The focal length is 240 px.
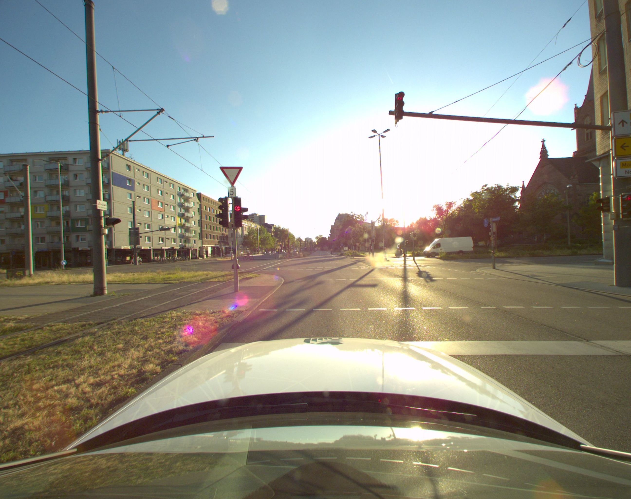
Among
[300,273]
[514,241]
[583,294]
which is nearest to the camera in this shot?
[583,294]

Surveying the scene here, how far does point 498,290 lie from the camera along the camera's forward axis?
8339mm

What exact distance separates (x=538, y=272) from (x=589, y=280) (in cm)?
310

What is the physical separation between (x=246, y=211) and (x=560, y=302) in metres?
10.1

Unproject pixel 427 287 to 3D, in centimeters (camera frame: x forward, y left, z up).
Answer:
(900, -411, -148)

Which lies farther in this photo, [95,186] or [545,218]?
[545,218]

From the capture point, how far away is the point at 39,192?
143 ft

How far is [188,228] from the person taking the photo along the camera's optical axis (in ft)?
221

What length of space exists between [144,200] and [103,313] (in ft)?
187

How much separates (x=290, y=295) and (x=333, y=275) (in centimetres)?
611

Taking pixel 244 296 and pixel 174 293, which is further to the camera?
pixel 174 293

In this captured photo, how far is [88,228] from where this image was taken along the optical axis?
42.5m

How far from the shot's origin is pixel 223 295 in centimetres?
818

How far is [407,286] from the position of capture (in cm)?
923

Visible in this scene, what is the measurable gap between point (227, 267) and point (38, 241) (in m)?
47.8

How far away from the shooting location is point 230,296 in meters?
7.92

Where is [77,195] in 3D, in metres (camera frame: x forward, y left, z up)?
(43.42, 44.65, 9.48)

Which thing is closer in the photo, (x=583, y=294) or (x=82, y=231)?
(x=583, y=294)

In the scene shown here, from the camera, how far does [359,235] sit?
55.1 metres

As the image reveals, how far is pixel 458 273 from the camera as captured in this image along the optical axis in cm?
1371

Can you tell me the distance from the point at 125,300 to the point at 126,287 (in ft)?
11.9

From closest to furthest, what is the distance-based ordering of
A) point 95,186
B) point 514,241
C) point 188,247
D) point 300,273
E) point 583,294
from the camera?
point 583,294, point 95,186, point 300,273, point 188,247, point 514,241

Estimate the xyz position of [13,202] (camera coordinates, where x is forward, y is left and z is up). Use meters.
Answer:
(42.52, 55.24, 8.09)
